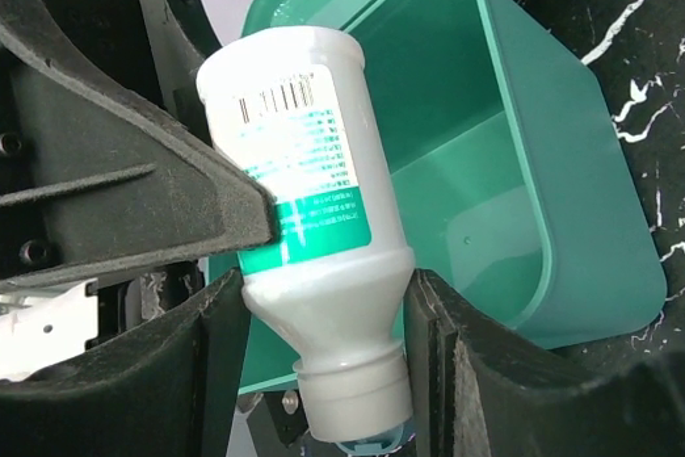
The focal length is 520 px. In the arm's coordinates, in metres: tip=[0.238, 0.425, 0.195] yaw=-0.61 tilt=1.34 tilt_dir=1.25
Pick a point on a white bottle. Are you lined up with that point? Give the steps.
White bottle: pixel (284, 89)
Going straight down, the gripper lands at: (328, 277)
Gap right in the image ~ 0.027 m, ignoring height (the point only appears left of the landing spot because of the viewpoint)
Gap up in the image ~ 0.035 m
Image right, in the arm's axes = (cos(yaw), sin(yaw)) = (cos(-0.61), sin(-0.61)) = (0.820, -0.573)
Image up, in the arm's axes = (-sin(yaw), cos(yaw)) = (0.573, 0.820)
Move = gap right * image right + gap up * image up = 0.027 * (0.820, -0.573) + 0.035 * (0.573, 0.820) = (0.042, 0.013) m
New position = tip + move = (0.238, 0.425) + (0.042, 0.013) = (0.280, 0.438) m
Distance to move = sqrt(0.042**2 + 0.013**2) = 0.044 m
Lined up (within 0.02 m)? 0.044 >= 0.02, so no
